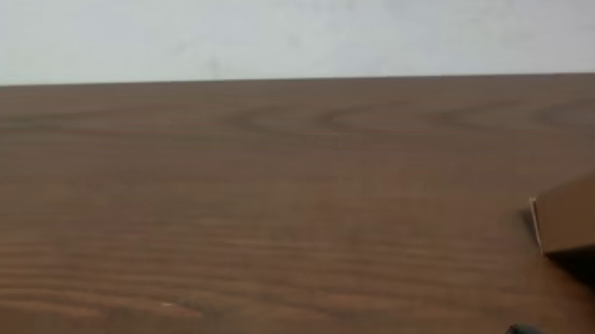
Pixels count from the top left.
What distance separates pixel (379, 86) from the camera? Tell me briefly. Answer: The estimated depth of pixel (379, 86) from the camera is 23.3 inches.
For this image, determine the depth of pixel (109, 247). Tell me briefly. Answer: In this image, the depth of pixel (109, 247) is roughly 14.6 inches.
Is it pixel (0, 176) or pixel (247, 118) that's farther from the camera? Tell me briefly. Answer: Of pixel (0, 176) and pixel (247, 118), the one with the larger depth is pixel (247, 118).
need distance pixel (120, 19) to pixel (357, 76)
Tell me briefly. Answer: Going straight from pixel (120, 19) to pixel (357, 76) covers 10.0 inches.
